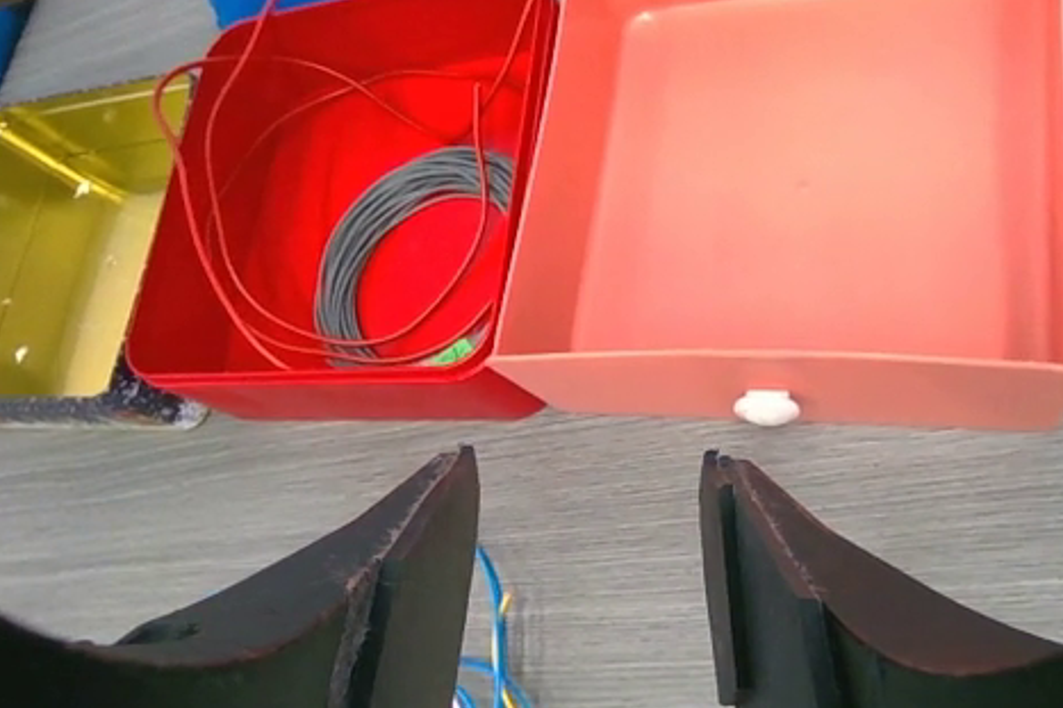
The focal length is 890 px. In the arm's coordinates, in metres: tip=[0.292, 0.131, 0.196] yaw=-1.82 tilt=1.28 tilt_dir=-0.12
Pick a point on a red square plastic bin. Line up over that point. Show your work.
Red square plastic bin: pixel (333, 383)
Where the gripper would land: (800, 609)
Offset right in the picture ≈ -0.163 m
Offset up in the picture ≈ 0.084 m
Picture right, in the arm's axes = (cos(yaw), sin(yaw)) = (cos(-1.82), sin(-1.82)) = (-0.247, -0.969)
Picture up, in the arm's axes = (-sin(yaw), cos(yaw)) = (0.969, -0.247)
Move = offset right × picture right + offset up × picture up = -0.163 × (-0.247, -0.969) + 0.084 × (0.969, -0.247) = (0.122, 0.137) m
Goal = tip + move = (0.292, 0.131) + (0.122, 0.137) = (0.414, 0.268) m
Length of the move = √(0.122² + 0.137²) = 0.183 m
Lined up before the move (within 0.02 m)? 0.183 ≥ 0.02, so no
